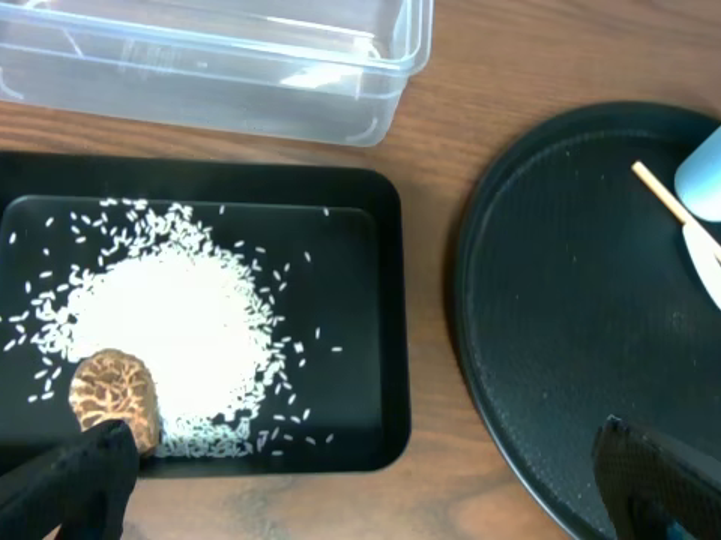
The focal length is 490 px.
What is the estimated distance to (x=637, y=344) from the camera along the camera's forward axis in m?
0.34

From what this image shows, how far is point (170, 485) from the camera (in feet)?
0.92

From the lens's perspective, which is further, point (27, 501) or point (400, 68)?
point (400, 68)

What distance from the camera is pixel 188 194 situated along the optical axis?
0.33 meters

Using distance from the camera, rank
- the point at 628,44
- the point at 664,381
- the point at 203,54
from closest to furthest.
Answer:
the point at 203,54 < the point at 664,381 < the point at 628,44

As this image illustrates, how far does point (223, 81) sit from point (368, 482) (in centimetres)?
26.1

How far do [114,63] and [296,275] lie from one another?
0.17 m

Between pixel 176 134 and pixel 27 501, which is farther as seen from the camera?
pixel 176 134

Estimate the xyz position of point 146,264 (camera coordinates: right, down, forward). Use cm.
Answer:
(-13.9, -0.3, 31.9)

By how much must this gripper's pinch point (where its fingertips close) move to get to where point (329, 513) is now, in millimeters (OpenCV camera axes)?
(-19, 110, 191)

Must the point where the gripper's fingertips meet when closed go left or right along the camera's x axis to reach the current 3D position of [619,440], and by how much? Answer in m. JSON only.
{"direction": "right", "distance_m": 0.047}

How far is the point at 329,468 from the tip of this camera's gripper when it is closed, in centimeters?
21.6

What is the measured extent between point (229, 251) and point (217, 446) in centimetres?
12.4

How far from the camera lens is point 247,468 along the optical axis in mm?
282

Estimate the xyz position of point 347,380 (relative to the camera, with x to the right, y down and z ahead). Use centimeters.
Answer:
(-0.8, 7.0, 31.1)

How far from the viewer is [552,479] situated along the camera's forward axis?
0.30 meters

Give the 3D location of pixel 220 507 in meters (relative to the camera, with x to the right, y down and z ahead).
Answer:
(-0.081, 0.137, 0.280)

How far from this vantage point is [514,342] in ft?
1.09

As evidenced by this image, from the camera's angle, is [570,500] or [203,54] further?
[570,500]

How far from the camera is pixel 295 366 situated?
31.0cm

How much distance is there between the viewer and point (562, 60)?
430 millimetres

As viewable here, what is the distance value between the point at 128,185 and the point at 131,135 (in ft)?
0.16

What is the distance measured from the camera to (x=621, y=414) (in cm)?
32.4

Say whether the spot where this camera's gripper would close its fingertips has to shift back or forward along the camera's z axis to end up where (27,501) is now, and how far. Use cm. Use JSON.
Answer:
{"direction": "back", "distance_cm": 2.8}

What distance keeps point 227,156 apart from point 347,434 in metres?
0.21

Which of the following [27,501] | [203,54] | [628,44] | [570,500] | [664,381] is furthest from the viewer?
[628,44]

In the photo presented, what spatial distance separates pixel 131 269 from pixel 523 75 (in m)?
0.35
